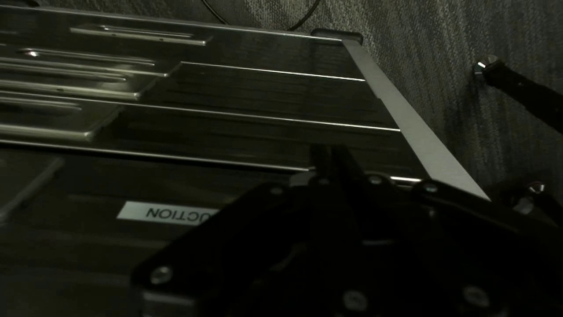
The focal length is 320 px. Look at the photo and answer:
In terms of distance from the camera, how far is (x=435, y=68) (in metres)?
0.950

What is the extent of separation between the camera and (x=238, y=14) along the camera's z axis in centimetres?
85.7

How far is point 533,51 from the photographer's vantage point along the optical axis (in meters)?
0.911

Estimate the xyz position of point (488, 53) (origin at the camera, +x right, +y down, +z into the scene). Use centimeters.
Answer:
(59.0, -30.1, 92.2)

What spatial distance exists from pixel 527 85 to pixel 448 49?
8.64 inches

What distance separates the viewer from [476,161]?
1.092 meters

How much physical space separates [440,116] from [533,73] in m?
0.271

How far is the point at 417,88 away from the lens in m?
0.982

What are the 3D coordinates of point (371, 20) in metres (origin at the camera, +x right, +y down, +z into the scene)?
(0.247, -0.384, 0.893)

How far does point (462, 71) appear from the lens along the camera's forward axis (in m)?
0.951

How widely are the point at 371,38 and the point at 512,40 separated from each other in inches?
15.35

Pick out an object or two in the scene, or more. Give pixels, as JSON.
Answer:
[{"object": "drawer label", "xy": [167, 214]}]

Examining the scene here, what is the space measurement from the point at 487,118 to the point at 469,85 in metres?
0.134

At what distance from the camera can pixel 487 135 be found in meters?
1.047

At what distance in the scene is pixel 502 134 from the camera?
1.041 m
